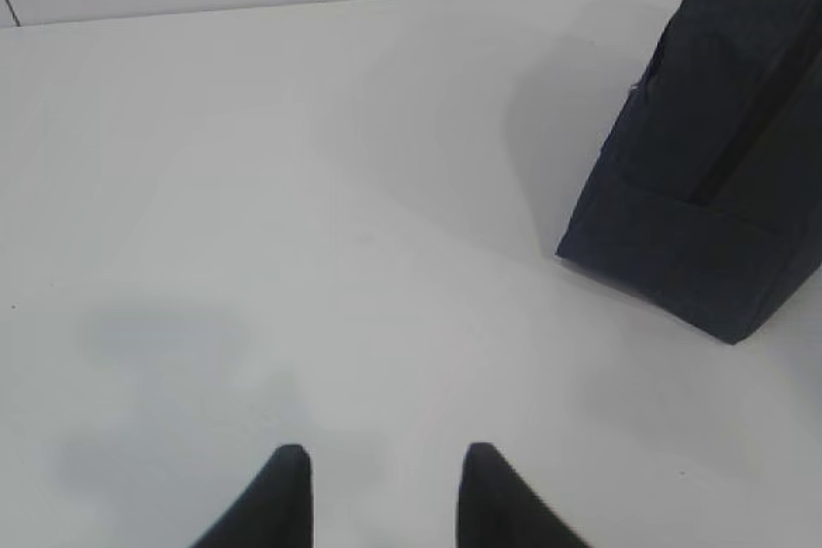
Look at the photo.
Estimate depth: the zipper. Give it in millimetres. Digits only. 292
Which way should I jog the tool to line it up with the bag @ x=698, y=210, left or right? right
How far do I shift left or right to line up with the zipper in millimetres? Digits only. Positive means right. 177
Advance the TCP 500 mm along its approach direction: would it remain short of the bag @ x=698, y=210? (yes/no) No
